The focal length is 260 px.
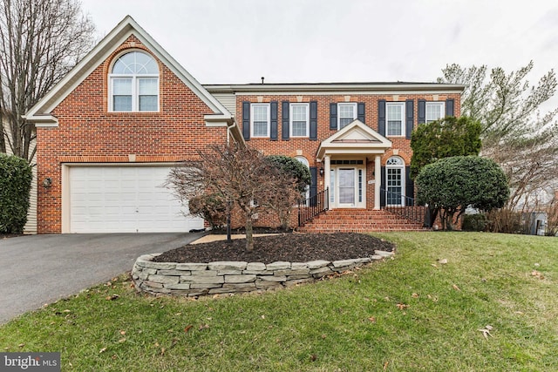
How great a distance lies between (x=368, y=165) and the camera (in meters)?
12.4

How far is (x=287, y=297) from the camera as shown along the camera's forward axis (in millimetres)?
3424

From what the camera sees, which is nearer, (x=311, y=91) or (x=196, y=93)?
(x=196, y=93)

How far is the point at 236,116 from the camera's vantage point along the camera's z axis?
1289cm

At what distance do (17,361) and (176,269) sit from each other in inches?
66.5

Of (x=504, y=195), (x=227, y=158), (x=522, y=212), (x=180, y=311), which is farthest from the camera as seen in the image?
(x=522, y=212)

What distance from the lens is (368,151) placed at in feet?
35.3

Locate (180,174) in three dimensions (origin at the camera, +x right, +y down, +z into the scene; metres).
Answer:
(-1.81, -0.21, 4.73)

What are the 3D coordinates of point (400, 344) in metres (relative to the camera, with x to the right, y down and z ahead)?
(1.22, 1.59, 2.57)

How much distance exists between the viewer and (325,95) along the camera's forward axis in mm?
12883

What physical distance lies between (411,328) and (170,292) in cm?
312

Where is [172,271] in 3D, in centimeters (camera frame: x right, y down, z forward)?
(-154, 123, 371)

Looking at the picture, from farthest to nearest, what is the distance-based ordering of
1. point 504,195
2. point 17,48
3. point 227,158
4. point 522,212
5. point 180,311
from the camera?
point 17,48, point 522,212, point 504,195, point 227,158, point 180,311

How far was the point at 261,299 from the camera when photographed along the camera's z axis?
3.42 meters

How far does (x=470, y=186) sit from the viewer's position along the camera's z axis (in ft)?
24.3

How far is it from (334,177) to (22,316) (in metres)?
11.1

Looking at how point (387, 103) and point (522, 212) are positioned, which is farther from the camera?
point (387, 103)

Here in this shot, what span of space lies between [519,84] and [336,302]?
66.4 ft

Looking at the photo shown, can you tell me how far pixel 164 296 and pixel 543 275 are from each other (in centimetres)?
569

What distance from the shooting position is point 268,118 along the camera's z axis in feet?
42.3

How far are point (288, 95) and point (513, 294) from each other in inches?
454

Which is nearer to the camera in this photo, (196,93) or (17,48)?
(196,93)

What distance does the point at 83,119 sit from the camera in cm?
881
